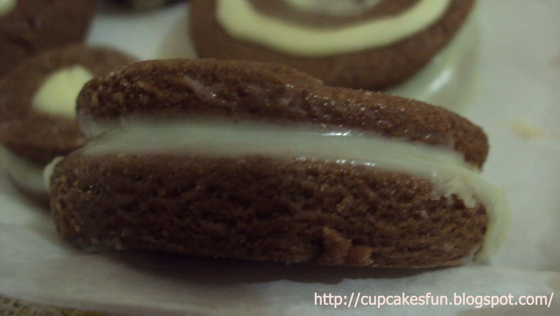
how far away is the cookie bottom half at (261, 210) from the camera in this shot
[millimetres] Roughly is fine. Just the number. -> 78
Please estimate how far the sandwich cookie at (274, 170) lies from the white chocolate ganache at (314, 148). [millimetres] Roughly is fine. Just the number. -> 6
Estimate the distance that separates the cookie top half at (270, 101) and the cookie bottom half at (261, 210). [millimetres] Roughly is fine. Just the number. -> 14
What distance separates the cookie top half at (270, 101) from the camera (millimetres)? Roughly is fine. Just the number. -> 78
